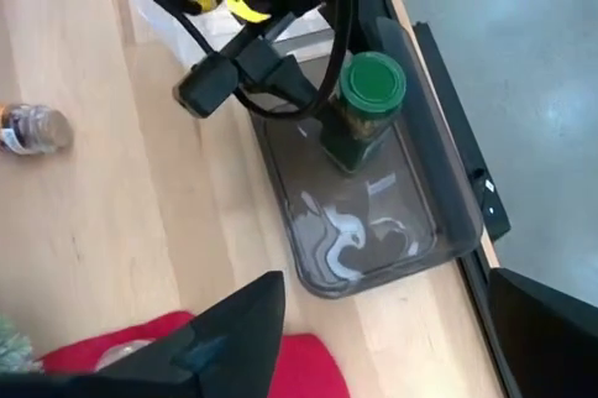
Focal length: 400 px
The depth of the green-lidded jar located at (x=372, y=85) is 10.6 inches.
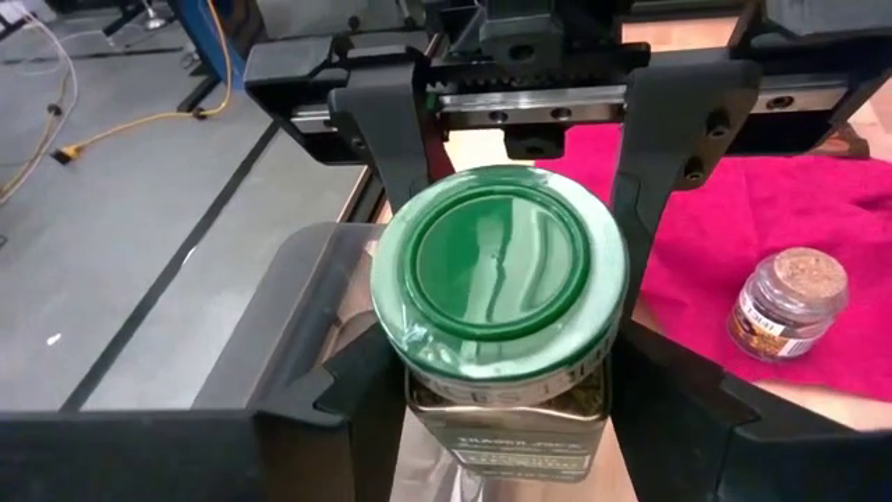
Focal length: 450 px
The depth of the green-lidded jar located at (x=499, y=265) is 3.2 inches.
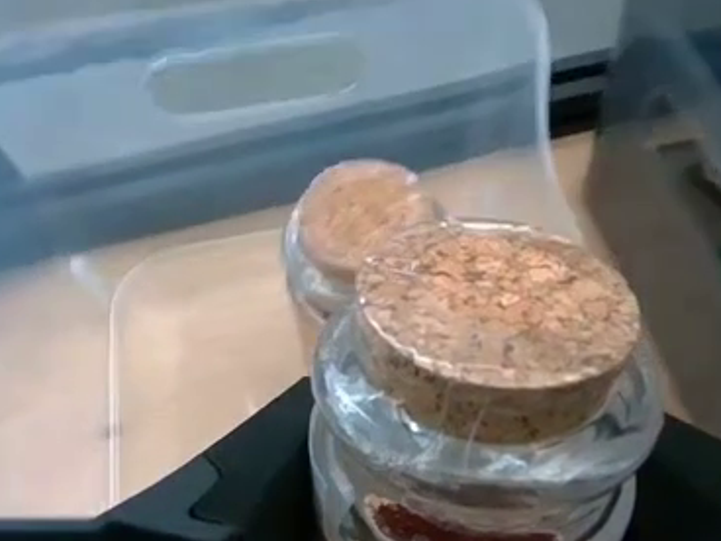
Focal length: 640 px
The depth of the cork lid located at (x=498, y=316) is 2.6 inches.
